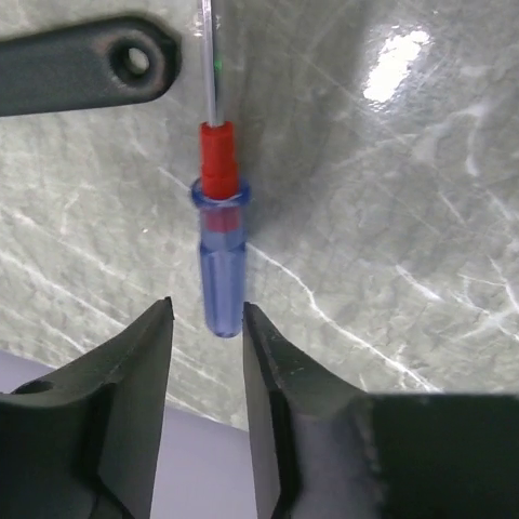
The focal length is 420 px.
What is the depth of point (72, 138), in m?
0.155
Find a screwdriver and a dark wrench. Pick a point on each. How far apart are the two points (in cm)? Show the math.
Screwdriver: pixel (220, 194), depth: about 14.1 cm
Dark wrench: pixel (78, 67), depth: about 12.8 cm
Offset across the image: about 5.6 cm
Depth offset = 14.1 - 12.8 = 1.3 cm
Total distance = sqrt(offset across the image^2 + depth offset^2) = sqrt(5.6^2 + 1.3^2) = 5.7 cm
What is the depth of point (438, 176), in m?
0.136
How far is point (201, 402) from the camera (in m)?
0.293
